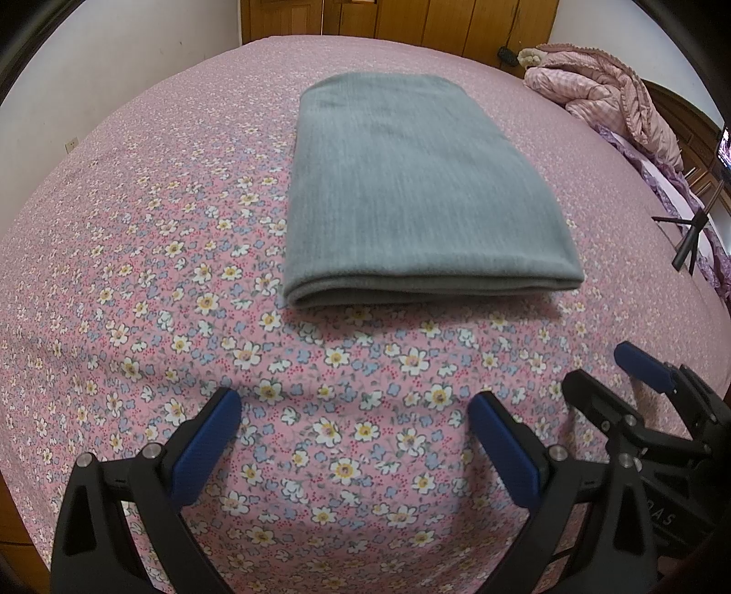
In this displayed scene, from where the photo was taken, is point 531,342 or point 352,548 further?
point 531,342

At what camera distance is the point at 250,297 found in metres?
0.126

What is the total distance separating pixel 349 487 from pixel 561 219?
178mm

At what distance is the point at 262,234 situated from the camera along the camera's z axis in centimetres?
14.2

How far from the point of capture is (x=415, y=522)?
0.090 metres

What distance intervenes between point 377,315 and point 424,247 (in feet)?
0.128

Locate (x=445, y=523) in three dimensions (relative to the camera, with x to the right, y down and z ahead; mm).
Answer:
(40, 91, 91)

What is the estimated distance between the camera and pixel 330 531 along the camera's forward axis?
8.7cm

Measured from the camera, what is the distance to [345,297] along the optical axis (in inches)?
4.55

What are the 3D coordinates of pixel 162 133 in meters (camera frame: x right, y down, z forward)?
(-0.203, -0.190, 0.202)

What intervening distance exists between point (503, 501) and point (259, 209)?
0.202 meters

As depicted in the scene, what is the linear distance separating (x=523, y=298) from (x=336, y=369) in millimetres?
114

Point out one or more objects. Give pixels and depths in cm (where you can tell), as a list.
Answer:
- black tripod leg (689, 238)
- pink floral bed sheet (136, 228): 13.7 cm

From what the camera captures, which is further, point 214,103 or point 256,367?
point 214,103

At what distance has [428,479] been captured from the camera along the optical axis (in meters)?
0.099

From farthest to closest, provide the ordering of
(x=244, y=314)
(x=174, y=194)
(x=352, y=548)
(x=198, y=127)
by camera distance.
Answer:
(x=198, y=127) → (x=174, y=194) → (x=244, y=314) → (x=352, y=548)

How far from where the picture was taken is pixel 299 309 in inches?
4.96

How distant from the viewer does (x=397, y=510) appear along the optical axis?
0.304 feet
